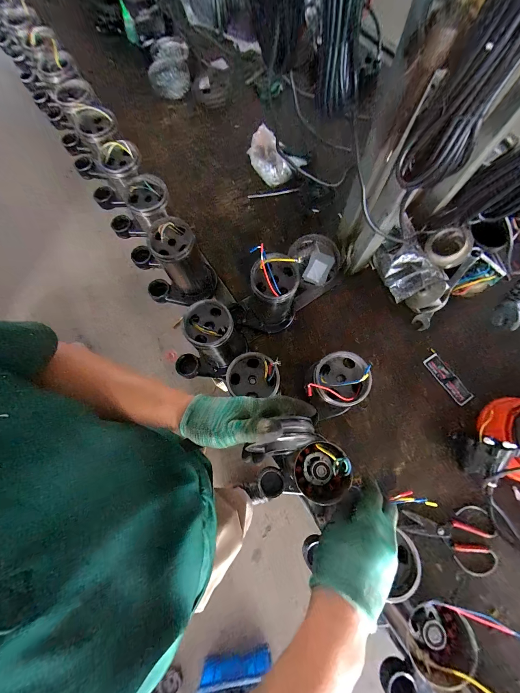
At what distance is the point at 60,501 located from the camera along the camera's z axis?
201mm

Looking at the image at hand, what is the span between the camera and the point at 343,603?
0.833 ft

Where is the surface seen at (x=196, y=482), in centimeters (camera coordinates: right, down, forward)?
(-9.5, 20.1, 38.1)

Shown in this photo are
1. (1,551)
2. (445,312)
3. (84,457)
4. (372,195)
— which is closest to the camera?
(1,551)

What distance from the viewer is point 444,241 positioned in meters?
0.606

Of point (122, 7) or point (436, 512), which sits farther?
point (122, 7)

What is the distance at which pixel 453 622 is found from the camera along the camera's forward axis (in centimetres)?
37.6

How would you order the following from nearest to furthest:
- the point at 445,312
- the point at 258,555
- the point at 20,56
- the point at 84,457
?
the point at 84,457
the point at 445,312
the point at 20,56
the point at 258,555

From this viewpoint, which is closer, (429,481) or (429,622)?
(429,622)

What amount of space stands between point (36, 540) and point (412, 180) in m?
0.536

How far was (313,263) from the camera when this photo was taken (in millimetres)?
670

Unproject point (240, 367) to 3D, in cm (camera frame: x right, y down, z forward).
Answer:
(-3.4, 3.6, 44.8)

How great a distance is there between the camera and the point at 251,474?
1.206 metres

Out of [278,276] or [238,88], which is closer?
[278,276]

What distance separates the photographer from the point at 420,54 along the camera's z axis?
289 mm

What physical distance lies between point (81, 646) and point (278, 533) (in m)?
1.221

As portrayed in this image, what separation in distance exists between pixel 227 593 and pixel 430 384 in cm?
131.6

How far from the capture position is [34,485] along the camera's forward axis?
19.0 cm

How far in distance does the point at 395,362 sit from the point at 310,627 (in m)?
0.512

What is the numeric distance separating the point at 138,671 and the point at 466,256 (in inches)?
32.22

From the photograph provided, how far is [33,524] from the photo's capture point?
0.178 metres

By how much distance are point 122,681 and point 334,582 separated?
0.634 ft

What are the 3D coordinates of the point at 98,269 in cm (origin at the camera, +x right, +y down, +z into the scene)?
(-103.1, -49.5, 164.8)
